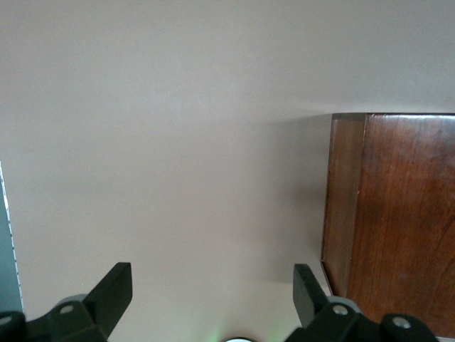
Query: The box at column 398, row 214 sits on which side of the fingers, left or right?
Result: right
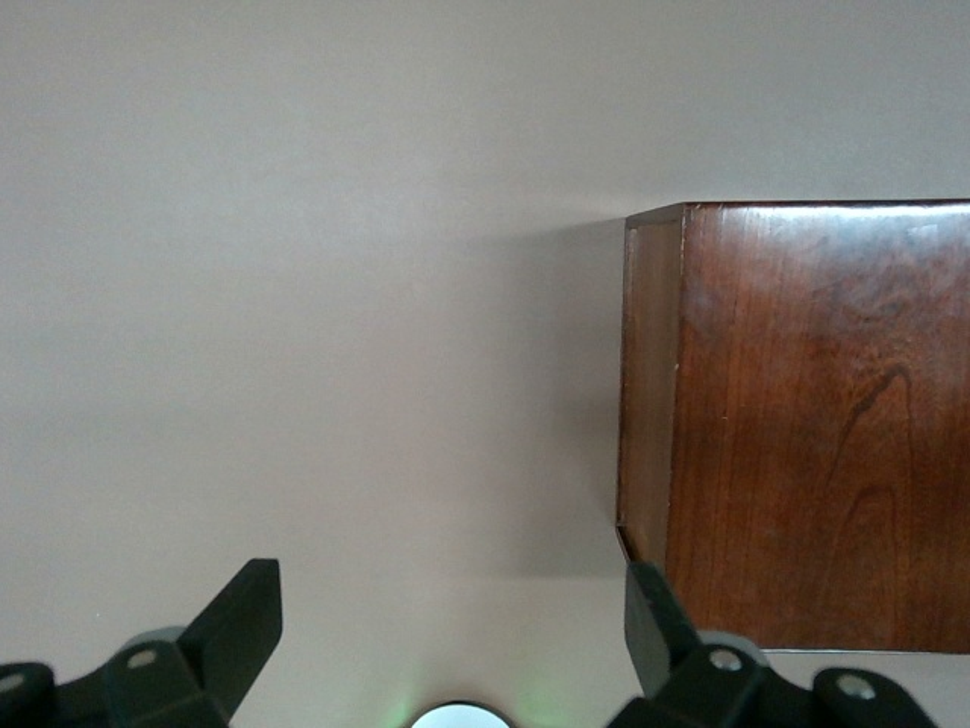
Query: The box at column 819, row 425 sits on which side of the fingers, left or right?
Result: right
